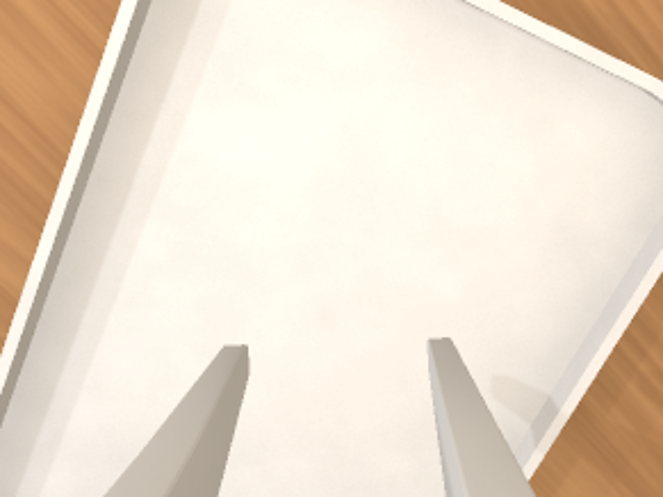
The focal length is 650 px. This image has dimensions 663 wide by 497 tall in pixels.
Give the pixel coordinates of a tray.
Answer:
(329, 247)

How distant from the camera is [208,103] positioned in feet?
0.654

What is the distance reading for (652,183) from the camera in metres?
0.194

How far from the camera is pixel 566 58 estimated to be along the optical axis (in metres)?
0.183

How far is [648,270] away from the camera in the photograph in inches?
7.65

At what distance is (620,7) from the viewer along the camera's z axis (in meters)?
0.178

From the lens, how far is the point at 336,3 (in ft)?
0.603

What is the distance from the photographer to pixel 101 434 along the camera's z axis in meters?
0.250

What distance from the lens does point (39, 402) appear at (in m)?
0.247
